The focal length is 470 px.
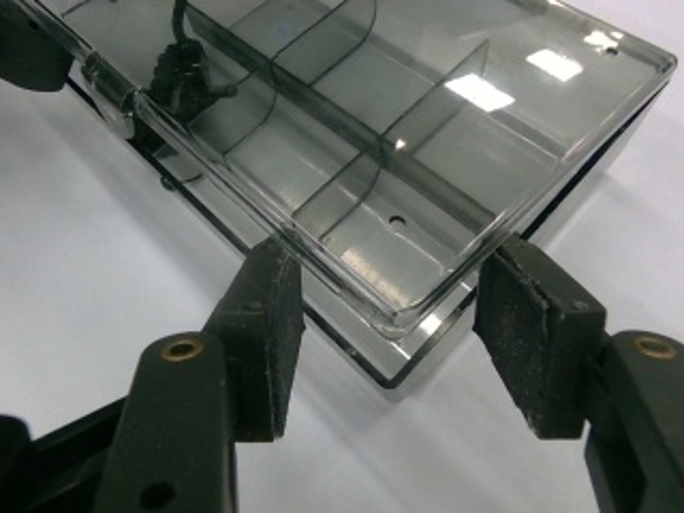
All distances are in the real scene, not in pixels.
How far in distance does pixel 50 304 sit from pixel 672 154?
240 mm

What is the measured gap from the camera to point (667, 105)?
0.178 meters

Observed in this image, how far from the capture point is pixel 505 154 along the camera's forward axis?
0.574ft

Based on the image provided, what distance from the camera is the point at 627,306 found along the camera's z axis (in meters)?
0.146

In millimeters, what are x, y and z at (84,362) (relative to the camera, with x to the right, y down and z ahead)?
(-90, 37, 166)

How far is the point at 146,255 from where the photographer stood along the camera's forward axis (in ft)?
0.595

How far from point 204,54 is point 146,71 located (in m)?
0.025

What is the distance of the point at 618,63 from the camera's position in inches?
5.38

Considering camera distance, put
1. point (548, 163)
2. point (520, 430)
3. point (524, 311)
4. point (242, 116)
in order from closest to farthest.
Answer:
point (524, 311) < point (520, 430) < point (548, 163) < point (242, 116)

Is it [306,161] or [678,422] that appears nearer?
[678,422]

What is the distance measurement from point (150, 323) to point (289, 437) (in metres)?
0.066

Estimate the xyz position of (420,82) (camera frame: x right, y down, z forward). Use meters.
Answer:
(0.033, -0.074, 0.195)

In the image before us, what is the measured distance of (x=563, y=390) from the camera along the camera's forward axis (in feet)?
0.235

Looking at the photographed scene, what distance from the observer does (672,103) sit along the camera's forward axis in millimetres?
178

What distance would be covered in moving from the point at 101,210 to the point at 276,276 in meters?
0.141

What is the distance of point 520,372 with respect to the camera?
0.080 meters

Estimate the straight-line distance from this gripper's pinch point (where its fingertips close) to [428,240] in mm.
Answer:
56

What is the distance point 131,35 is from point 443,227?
0.148m

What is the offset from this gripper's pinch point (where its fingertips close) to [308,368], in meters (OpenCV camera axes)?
(-0.025, 0.030, 0.041)

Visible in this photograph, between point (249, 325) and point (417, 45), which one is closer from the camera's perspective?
point (249, 325)

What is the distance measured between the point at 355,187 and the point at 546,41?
0.268ft

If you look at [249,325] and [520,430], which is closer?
[249,325]

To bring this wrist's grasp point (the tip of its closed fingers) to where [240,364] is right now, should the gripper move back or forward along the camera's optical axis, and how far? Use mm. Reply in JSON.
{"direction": "back", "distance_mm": 40}

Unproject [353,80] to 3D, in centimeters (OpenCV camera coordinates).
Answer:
(0.5, -7.6, 20.1)

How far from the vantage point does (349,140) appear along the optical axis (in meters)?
0.177

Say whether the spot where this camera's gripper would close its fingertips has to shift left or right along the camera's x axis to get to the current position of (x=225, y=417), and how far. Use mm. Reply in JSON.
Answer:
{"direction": "left", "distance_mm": 28}

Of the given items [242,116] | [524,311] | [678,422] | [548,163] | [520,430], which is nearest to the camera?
[678,422]
